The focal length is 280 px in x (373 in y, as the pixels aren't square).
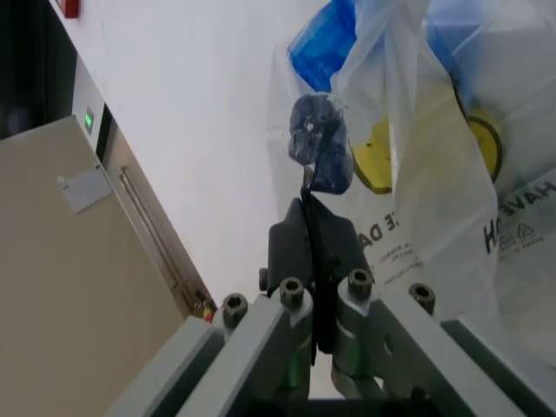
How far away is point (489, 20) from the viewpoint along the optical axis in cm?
36.0

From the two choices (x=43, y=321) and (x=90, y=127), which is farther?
(x=90, y=127)

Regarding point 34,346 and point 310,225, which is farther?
point 34,346

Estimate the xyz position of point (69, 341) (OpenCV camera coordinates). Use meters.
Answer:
(-1.244, 0.596, 1.706)

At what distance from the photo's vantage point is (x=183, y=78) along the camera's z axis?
0.72 meters

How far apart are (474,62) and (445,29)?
51 millimetres

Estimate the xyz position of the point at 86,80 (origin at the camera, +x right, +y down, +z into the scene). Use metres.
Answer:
(-2.177, -1.145, 3.262)

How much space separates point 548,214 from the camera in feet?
1.24

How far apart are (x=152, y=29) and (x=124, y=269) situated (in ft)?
5.40

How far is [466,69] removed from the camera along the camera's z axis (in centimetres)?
38.4

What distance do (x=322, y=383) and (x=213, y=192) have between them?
491 millimetres

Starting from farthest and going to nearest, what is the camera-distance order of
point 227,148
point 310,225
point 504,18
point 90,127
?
point 90,127 → point 227,148 → point 504,18 → point 310,225

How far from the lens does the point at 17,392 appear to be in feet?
4.99

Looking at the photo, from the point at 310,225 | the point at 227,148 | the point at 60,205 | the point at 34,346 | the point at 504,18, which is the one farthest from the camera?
the point at 60,205

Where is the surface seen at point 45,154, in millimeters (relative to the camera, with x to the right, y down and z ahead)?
(-1590, -300, 1956)

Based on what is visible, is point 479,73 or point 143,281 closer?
point 479,73

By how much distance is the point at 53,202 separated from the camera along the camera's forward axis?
6.201 ft

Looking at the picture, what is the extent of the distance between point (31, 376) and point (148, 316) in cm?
65.6

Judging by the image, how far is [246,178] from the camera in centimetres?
71.1

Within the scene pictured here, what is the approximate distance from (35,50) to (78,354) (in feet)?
10.13

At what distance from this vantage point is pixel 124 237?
6.891 feet

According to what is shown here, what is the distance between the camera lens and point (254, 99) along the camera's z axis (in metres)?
0.63

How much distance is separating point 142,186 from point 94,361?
200.9 cm
